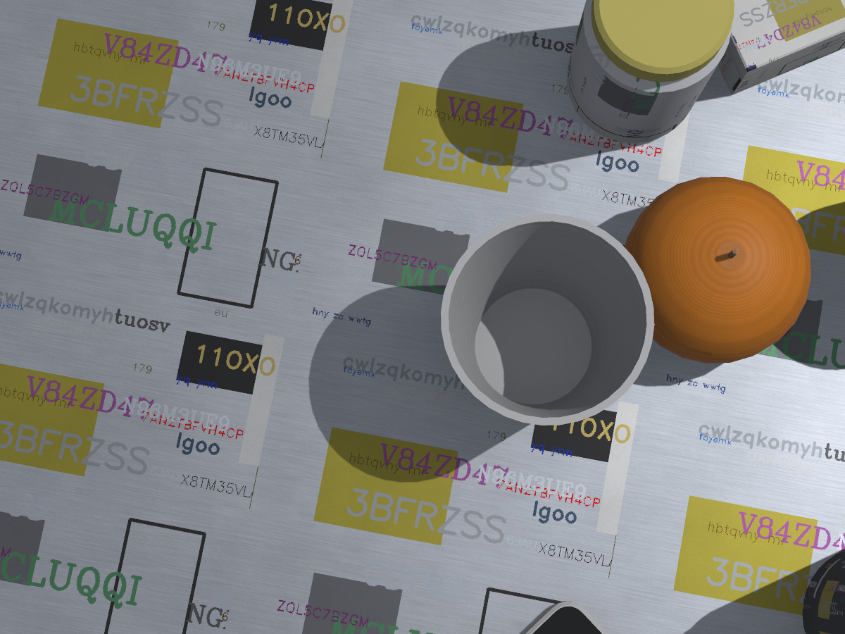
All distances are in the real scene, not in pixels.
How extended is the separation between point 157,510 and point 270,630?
73 millimetres

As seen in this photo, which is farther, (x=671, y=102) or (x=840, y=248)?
(x=840, y=248)

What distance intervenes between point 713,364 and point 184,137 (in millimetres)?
262

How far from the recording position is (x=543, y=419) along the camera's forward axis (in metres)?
0.625

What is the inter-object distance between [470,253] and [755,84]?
0.189 m

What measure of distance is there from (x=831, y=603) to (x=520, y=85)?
0.880ft

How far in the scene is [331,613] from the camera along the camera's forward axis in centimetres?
71.3

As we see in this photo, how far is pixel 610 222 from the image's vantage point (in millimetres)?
735

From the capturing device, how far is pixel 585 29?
65.2 centimetres

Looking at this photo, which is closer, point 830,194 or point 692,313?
point 692,313

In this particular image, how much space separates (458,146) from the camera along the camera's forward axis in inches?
29.13

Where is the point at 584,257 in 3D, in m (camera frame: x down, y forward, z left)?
(-0.025, 0.665, -0.067)

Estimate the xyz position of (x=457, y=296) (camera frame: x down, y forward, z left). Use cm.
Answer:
(-0.8, 64.7, -1.4)

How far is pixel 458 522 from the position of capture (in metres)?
0.717

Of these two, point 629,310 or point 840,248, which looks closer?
point 629,310

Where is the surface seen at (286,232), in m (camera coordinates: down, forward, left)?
(-0.038, 0.735, 0.062)

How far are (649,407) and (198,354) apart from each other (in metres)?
0.204

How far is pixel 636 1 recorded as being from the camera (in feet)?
2.078

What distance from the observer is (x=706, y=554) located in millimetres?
715

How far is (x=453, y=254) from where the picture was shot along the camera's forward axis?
733mm

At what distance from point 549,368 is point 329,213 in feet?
0.401
